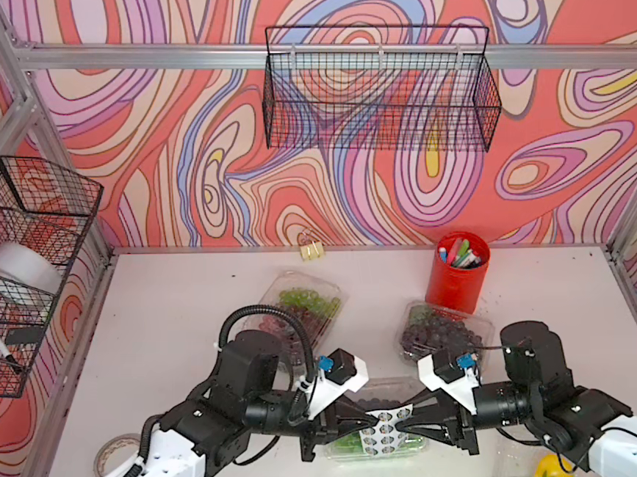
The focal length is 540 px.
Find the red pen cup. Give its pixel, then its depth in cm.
(460, 265), 105.9 cm
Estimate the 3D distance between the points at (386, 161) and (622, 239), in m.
0.579
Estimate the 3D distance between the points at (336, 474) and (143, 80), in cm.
76.9
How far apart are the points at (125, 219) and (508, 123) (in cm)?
83.3
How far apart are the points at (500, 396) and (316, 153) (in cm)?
63.7
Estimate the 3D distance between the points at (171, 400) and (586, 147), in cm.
93.7
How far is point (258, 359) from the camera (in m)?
0.609
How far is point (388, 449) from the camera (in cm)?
77.7
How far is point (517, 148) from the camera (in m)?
1.069
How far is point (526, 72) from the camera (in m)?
0.965
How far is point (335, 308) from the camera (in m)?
1.099
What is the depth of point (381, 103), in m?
0.999
